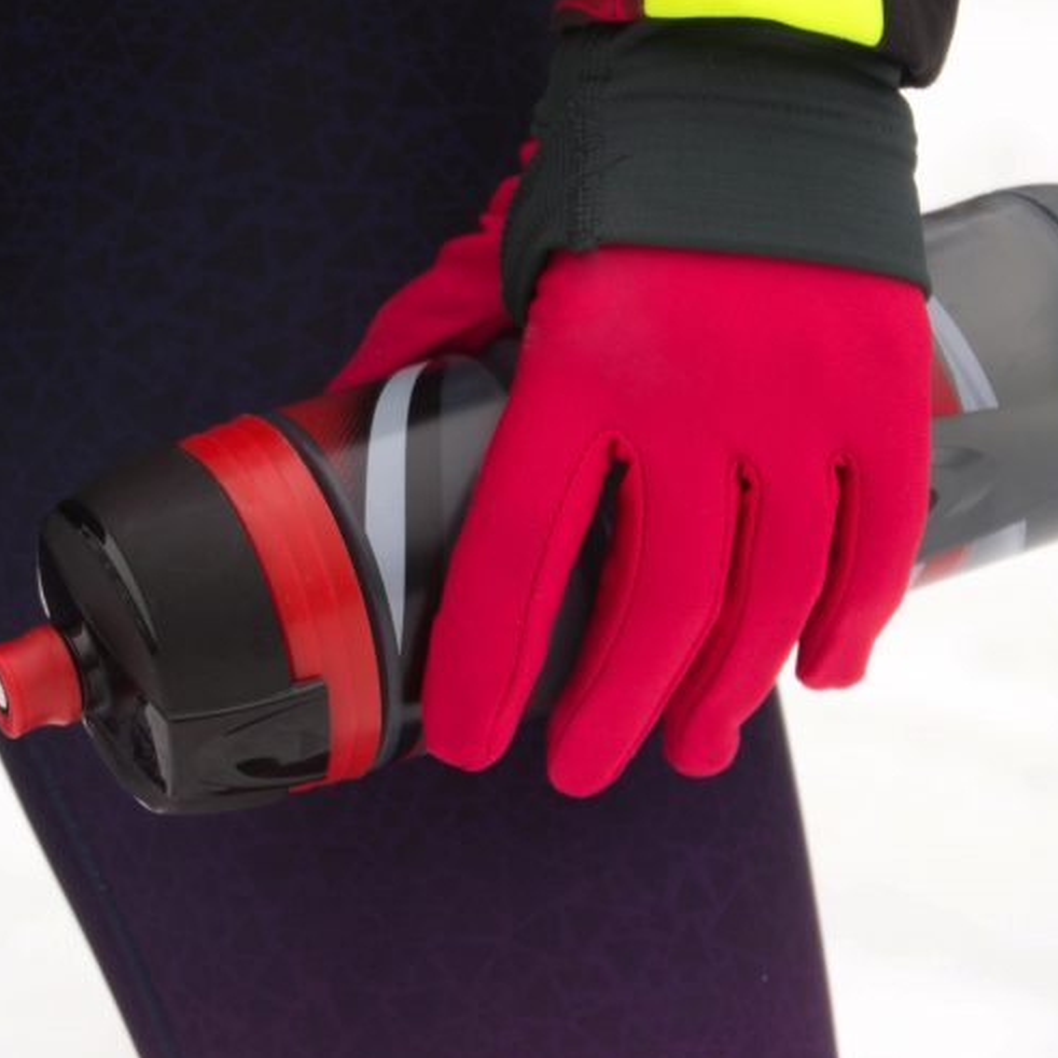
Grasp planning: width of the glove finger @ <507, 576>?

22 mm

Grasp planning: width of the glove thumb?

21 mm

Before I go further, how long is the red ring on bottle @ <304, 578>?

73 mm

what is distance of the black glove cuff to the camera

573 mm

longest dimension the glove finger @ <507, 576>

73 mm

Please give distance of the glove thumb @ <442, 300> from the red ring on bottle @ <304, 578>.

76 mm

